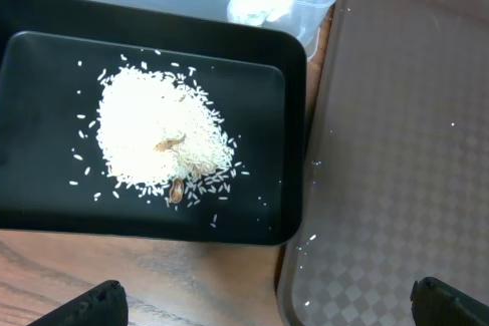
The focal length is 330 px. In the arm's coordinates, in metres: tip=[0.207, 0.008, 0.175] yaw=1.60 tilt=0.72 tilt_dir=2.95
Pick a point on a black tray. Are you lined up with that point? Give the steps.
Black tray: at (20, 43)
Going straight down, the gripper lands at: (224, 274)
Offset right in the image ≈ -0.186 m
Offset up in the image ≈ 0.195 m
Image right, in the arm's axes = (cos(yaw), sin(yaw)) = (cos(1.60), sin(1.60)) = (-0.029, 1.000)
Image up, in the arm's axes = (-sin(yaw), cos(yaw)) = (-1.000, -0.029)
Move = offset right * image right + offset up * image up = -0.186 * (-0.029, 1.000) + 0.195 * (-1.000, -0.029) = (-0.190, -0.192) m
Target = tip + move = (0.207, 0.008) + (-0.190, -0.192) = (0.017, -0.184) m
Length of the move = sqrt((-0.190)^2 + (-0.192)^2) = 0.270 m
Lined up (within 0.02 m)? 0.270 >= 0.02, so no
